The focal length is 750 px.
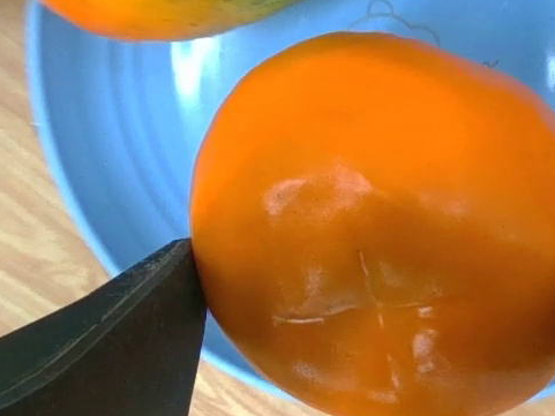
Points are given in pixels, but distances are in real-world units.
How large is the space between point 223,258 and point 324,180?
0.083 feet

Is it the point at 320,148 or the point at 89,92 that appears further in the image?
the point at 89,92

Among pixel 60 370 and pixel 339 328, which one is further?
pixel 339 328

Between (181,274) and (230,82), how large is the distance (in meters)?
0.103

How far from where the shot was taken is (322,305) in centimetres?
12.5

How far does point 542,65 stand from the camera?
8.05 inches

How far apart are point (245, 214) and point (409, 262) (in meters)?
0.029

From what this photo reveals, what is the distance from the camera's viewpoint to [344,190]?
11.9cm

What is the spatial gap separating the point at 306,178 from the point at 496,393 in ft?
0.168

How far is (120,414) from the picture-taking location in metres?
0.109

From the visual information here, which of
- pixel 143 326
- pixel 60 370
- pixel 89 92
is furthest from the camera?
pixel 89 92

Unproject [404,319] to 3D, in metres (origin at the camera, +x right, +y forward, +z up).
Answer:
(0.021, 0.122, -0.018)

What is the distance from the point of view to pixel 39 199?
25.6cm

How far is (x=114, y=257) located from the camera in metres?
0.224

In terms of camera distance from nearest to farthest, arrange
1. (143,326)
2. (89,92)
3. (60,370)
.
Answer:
(60,370) < (143,326) < (89,92)

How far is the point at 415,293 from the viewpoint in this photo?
12.0 centimetres

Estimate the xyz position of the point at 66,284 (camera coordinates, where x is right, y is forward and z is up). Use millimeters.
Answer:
(-69, 265, -25)

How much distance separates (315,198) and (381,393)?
0.036 m

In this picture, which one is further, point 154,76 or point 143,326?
point 154,76

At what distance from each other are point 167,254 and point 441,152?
0.054 meters

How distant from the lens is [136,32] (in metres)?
0.173

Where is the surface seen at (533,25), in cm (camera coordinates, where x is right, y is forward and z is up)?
(7.3, 20.1, 5.2)

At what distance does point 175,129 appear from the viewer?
23.2cm
